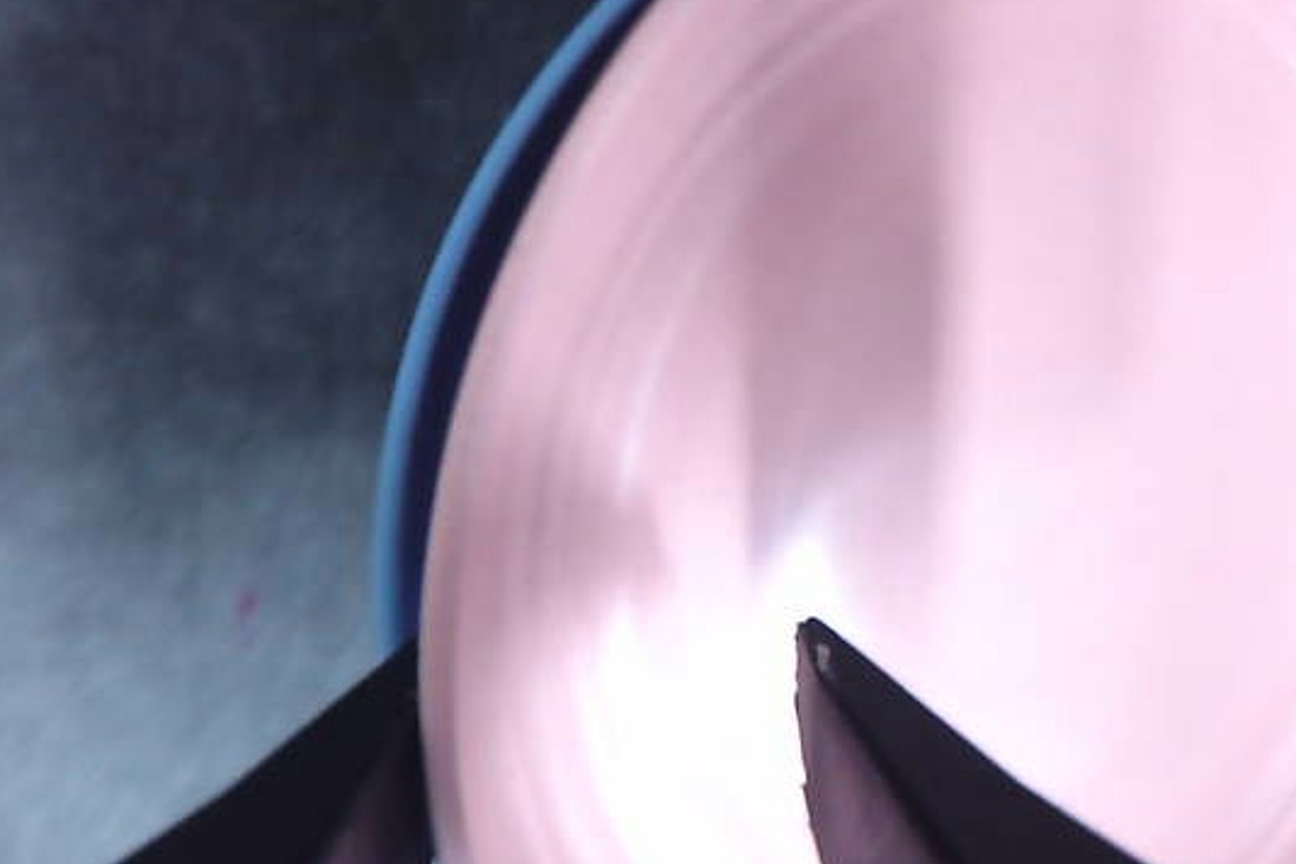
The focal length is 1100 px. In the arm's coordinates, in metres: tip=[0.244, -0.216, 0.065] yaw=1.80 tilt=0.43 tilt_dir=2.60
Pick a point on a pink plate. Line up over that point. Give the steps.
Pink plate: pixel (935, 316)
Going straight down, the gripper lands at: (630, 651)
Error right in the image ≈ 0.046 m
Error up in the image ≈ 0.038 m
Image right, in the arm's axes = (cos(yaw), sin(yaw)) = (cos(1.80), sin(1.80)) = (-0.227, 0.974)
Image up, in the arm's axes = (-sin(yaw), cos(yaw)) = (-0.974, -0.227)
Move = error right * image right + error up * image up = 0.046 * (-0.227, 0.974) + 0.038 * (-0.974, -0.227) = (-0.047, 0.036) m
Goal = tip + move = (0.244, -0.216) + (-0.047, 0.036) = (0.197, -0.180) m
Distance to move = sqrt((-0.047)^2 + 0.036^2) = 0.059 m
Already lined up (within 0.02 m)? 0.059 >= 0.02, so no
